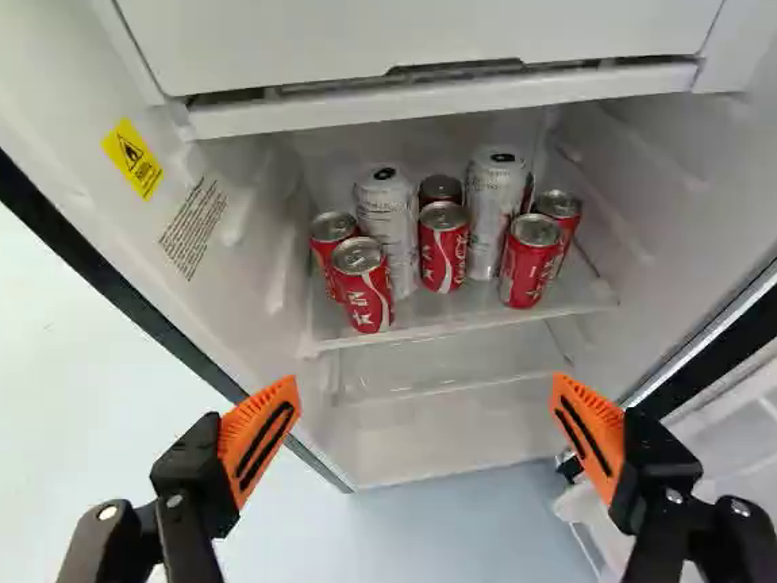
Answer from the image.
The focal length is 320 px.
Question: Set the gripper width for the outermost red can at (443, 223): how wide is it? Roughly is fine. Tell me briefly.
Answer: I'd put it at 5 centimetres.

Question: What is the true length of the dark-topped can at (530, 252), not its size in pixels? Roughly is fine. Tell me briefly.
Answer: 11 centimetres, roughly.

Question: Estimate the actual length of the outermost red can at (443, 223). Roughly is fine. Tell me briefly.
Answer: 11 centimetres or so.

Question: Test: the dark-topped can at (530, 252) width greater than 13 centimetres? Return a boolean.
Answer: False

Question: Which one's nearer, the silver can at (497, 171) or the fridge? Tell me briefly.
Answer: It looks like the fridge is nearer.

